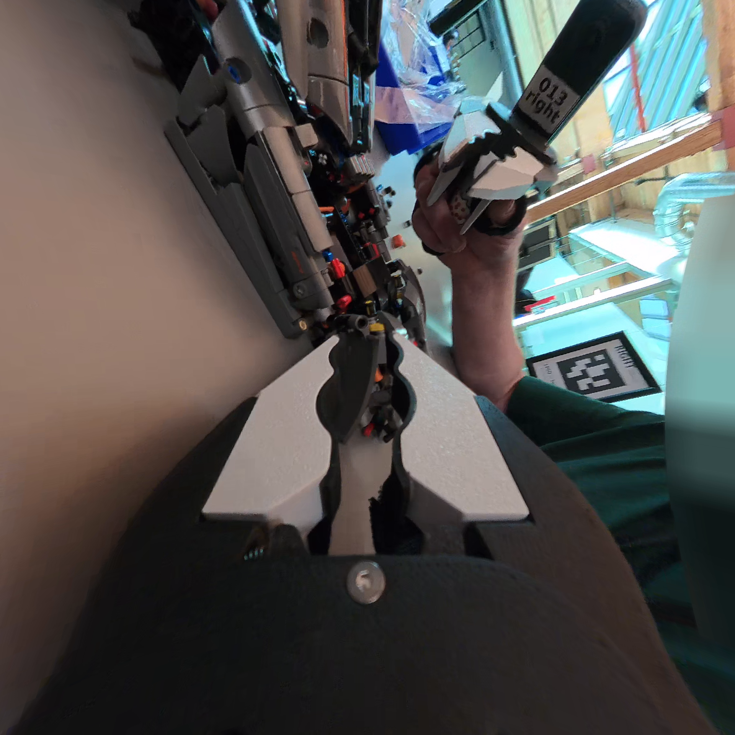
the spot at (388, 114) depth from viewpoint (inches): 15.7
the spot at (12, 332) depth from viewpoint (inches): 3.0
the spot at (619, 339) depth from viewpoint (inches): 39.6
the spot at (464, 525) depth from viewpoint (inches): 2.4
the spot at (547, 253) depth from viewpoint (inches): 64.9
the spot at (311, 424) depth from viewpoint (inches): 3.3
